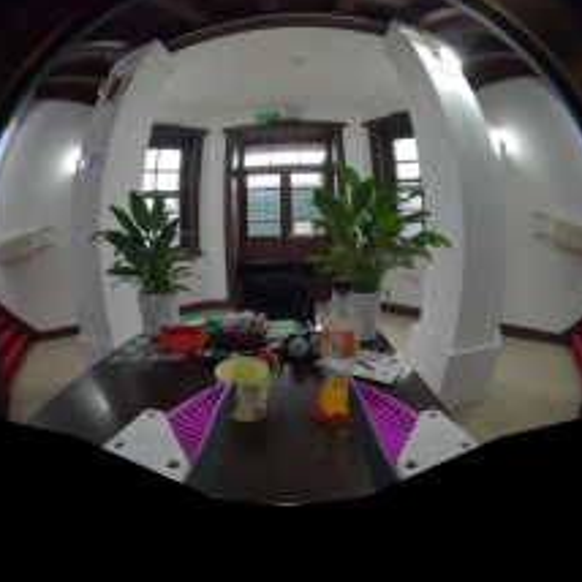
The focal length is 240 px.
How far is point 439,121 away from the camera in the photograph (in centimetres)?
78.0

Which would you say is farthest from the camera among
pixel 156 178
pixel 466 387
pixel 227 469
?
pixel 156 178

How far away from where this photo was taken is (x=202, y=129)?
3.10 m

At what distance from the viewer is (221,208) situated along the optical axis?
357.0 centimetres

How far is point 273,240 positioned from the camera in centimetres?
396.5

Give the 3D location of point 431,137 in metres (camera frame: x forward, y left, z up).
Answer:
(0.893, -0.754, 0.823)

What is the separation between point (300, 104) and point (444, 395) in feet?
13.44

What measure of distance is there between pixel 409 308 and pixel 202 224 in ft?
11.67

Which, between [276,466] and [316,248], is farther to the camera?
[316,248]

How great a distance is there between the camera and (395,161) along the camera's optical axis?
9.864 feet

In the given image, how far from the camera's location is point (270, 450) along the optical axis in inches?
12.52

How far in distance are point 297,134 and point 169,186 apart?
7.450ft

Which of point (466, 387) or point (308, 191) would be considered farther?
point (308, 191)

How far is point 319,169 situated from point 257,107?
1535mm

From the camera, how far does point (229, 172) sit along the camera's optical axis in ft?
11.16

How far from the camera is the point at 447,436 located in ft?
0.21

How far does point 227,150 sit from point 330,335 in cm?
393.4

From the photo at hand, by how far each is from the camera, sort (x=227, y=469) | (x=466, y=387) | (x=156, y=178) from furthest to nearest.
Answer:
(x=156, y=178)
(x=466, y=387)
(x=227, y=469)

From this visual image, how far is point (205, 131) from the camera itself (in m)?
3.17

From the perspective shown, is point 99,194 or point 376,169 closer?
point 99,194

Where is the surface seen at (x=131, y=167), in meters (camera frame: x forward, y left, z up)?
(1.286, 1.191, 0.926)

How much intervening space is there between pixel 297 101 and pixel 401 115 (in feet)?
5.23

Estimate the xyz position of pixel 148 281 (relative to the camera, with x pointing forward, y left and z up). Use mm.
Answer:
(830, 572, 38)
